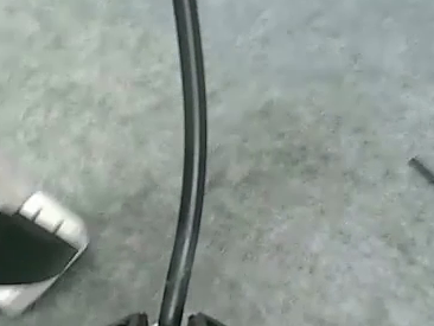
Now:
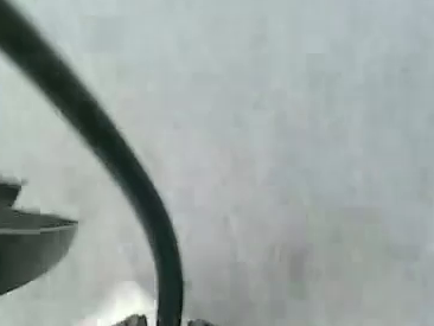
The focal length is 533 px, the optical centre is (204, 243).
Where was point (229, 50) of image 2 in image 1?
out of view
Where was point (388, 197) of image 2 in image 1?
[302, 110]
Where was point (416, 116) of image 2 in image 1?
[335, 26]
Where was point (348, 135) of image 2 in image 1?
[266, 45]
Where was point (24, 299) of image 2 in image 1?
out of view
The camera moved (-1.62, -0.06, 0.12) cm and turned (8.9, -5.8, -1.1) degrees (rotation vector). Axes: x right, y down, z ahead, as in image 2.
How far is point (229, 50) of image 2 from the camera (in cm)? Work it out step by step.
In image 1: out of view, so can't triangulate
Depth by eye ~ 37.4 cm
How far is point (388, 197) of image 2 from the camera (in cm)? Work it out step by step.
In image 1: (302, 110)
Lens distortion: small
With the camera's turn undone = (302, 110) rotated by (-8.9, 5.8, 1.1) degrees = (358, 196)
Disparity in x = 358 - 388 = -30 px
Pixels from centre = 358 - 204 = 154 px
Depth = (focal length * move right - pixels from centre * move ahead) / disparity = (533 * (-1.62) - 154 * 0.12) / (-30) = (-863.46 - 18.48) / (-30) = -881.94 / (-30) = 29.4 cm
